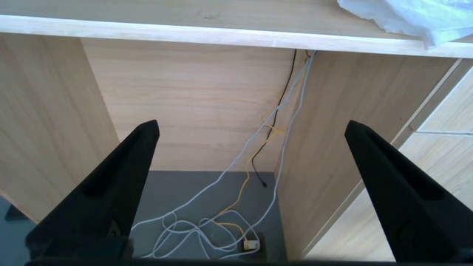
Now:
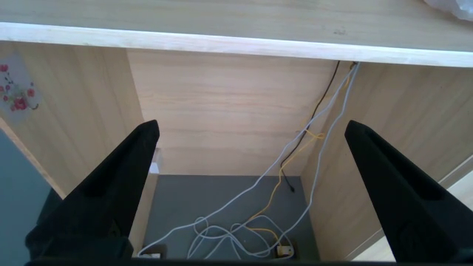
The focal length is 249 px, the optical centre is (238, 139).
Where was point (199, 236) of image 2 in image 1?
[167, 230]
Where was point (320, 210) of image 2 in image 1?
[286, 205]
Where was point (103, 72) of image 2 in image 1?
[49, 65]
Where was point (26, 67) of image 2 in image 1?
out of view
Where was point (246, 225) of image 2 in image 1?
[214, 220]
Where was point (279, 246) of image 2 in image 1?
[246, 240]
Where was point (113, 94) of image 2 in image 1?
[63, 87]
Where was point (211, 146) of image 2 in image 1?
[180, 141]
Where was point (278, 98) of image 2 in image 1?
[241, 93]
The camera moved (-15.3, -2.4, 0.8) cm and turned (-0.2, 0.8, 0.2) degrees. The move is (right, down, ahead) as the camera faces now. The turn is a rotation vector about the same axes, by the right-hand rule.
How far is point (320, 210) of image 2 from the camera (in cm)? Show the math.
In image 1: (286, 205)
Lens distortion: small
Corrected for the turn = (286, 205) rotated by (0.2, -0.8, -0.2) degrees = (283, 204)
Parallax in x = 283 - 320 = -37 px
Pixels from centre = 283 - 238 = 45 px
Depth = (focal length · move right - pixels from centre · move ahead) / parallax = (249 · (-15.3) - 45 · 0.8) / (-37) = (-3809.7 - 36) / (-37) = -3845.7 / (-37) = 103.9 cm
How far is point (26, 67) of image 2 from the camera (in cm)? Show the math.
In image 1: out of view, so can't triangulate
Depth ≈ 33.5 cm
